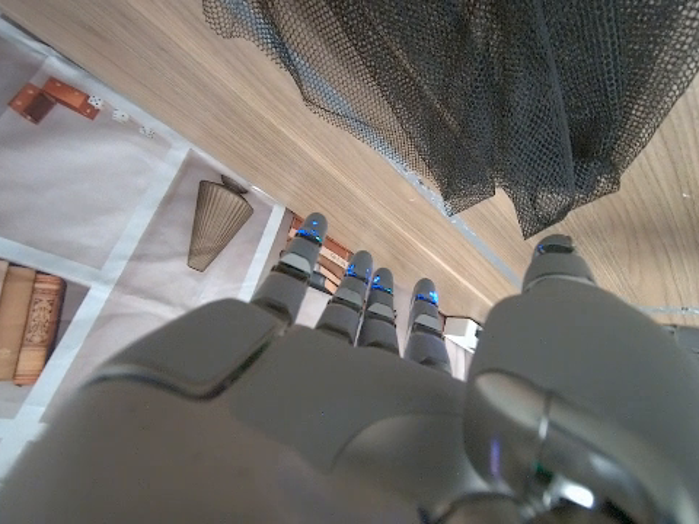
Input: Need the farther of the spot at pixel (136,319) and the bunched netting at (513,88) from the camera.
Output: spot at pixel (136,319)
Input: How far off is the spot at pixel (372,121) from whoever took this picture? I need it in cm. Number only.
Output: 31.9
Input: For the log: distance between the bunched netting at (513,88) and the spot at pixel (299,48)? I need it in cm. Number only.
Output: 17.8
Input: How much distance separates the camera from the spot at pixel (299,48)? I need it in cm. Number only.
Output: 28.3
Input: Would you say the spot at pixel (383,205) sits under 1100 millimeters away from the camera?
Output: yes
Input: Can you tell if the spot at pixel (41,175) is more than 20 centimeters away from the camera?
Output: yes
